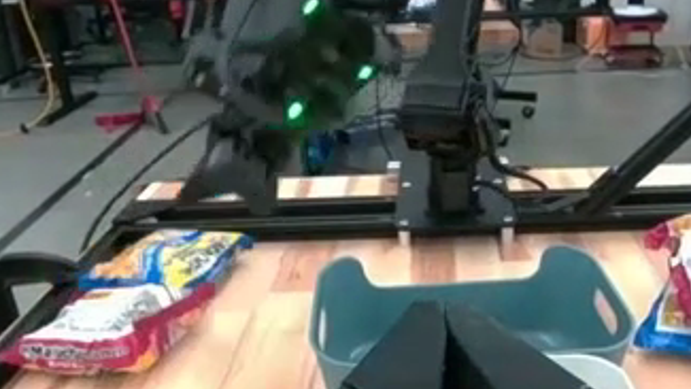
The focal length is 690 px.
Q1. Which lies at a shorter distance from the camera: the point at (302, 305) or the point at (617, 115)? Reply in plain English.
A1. Pretty sure it's the point at (302, 305).

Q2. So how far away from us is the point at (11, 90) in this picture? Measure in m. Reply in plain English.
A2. Maybe 5.22 m.

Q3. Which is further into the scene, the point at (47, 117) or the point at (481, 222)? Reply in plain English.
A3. The point at (47, 117) is further.

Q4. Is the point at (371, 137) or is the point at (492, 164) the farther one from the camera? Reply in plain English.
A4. I'd go with the point at (371, 137).

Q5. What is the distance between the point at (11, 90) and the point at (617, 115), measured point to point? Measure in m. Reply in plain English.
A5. Looks like 4.25 m.

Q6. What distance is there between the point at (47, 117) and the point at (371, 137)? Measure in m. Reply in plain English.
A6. Around 2.37 m.

